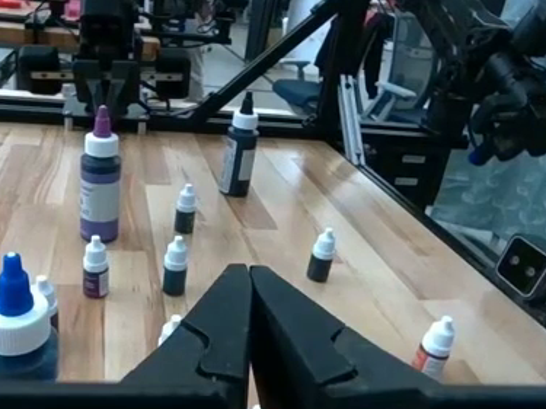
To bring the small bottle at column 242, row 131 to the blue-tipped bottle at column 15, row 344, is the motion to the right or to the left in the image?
left

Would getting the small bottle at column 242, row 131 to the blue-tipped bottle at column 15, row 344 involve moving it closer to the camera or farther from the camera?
closer

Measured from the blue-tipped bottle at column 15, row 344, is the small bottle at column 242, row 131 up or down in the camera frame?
up

